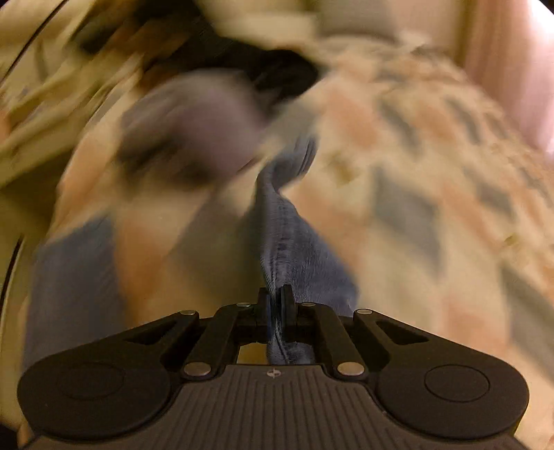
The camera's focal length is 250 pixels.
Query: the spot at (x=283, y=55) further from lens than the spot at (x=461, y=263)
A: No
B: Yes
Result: B
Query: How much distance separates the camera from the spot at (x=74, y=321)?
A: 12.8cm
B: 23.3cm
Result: B
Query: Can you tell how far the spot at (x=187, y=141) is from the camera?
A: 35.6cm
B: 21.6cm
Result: A
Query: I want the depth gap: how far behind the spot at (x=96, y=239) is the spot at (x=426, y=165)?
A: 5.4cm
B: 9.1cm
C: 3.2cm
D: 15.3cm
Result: B
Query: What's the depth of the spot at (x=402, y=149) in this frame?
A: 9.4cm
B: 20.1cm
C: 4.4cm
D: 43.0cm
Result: D
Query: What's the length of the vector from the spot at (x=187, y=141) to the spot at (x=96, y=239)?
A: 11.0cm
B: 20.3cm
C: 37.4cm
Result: B
